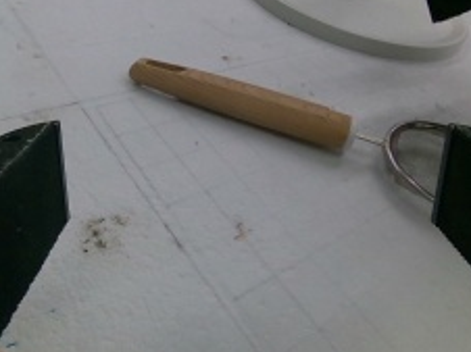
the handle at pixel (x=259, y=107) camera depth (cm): 23.7
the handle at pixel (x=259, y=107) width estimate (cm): 1.9
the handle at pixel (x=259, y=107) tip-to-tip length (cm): 12.2
